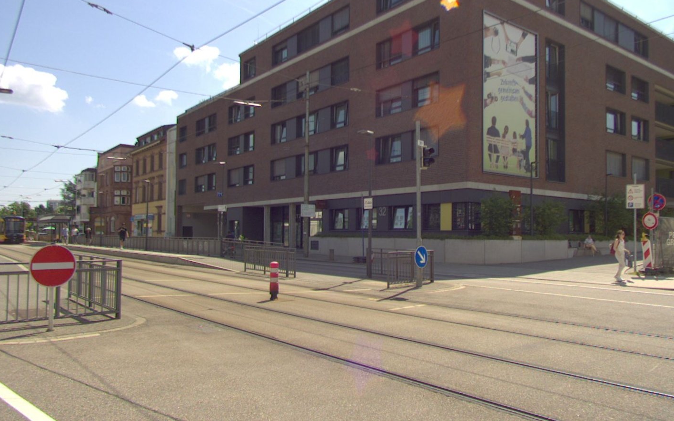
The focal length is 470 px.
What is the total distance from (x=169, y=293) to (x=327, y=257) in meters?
19.4

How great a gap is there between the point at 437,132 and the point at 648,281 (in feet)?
43.0

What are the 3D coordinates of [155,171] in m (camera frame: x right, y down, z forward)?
(-22.77, -4.81, 60.47)

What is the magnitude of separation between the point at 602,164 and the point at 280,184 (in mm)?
23188

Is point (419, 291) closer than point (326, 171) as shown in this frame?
Yes

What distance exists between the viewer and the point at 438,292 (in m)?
12.1

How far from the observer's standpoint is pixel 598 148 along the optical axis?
103 ft

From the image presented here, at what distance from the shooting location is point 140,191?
65030 millimetres

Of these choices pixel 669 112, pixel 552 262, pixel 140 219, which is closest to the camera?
pixel 552 262

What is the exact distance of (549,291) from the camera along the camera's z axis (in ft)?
40.7

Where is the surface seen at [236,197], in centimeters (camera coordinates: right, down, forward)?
(-910, -111, 4331)

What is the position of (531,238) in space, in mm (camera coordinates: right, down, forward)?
(9895, 1356, 23881)

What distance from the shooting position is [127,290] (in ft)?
40.9

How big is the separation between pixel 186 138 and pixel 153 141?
12.8 m

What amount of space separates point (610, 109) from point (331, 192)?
20273mm

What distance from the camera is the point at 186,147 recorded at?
52627 millimetres

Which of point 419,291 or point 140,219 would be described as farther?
point 140,219

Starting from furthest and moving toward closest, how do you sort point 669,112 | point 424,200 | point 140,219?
point 140,219 → point 669,112 → point 424,200

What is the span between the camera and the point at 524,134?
27.0 meters

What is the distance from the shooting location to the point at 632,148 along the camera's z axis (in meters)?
34.4

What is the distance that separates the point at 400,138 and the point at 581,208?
1267 cm

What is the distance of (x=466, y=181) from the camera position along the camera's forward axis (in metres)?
24.1

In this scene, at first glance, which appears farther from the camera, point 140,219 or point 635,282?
point 140,219
